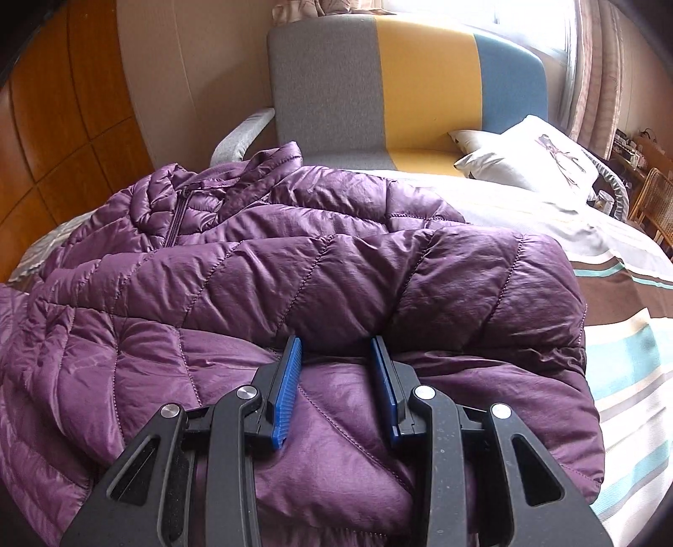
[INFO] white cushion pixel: 535,155
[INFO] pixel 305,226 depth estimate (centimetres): 15.2
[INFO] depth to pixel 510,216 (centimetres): 19.7
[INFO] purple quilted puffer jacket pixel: 252,269
